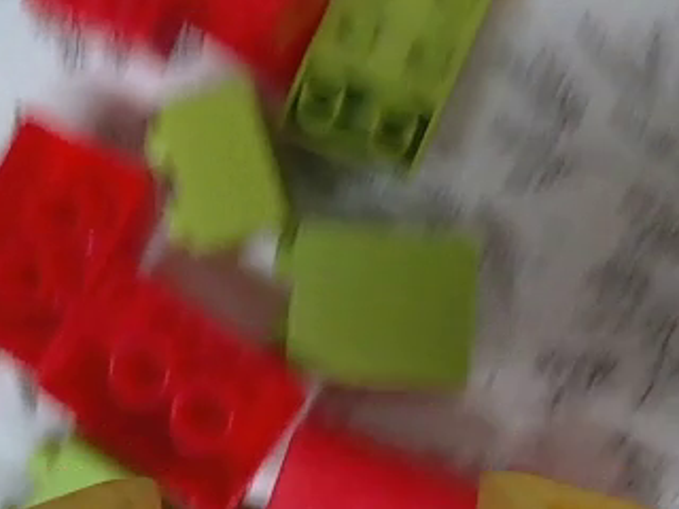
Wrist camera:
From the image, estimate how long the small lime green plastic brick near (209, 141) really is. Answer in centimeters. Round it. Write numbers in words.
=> Three centimetres
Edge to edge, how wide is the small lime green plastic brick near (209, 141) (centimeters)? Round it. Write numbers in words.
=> Two centimetres
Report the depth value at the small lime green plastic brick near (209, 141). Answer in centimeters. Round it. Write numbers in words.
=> Sixteen centimetres
